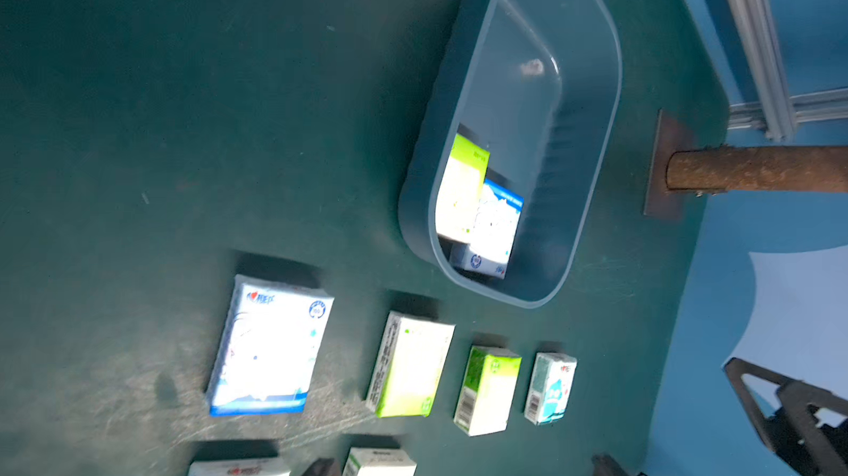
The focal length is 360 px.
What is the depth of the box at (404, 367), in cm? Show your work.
Actual size ≈ 5.2 cm
Edges: (377, 360), (439, 377)
Apparent size = √((439 - 377)² + (377 - 360)²) = 64 px
Distance = focal length × actual size / apparent size = 360 × 5.2 / 64 = 29.2 cm
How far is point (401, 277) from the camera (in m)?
0.29
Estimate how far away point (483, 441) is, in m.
0.39
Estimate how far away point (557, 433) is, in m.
0.48
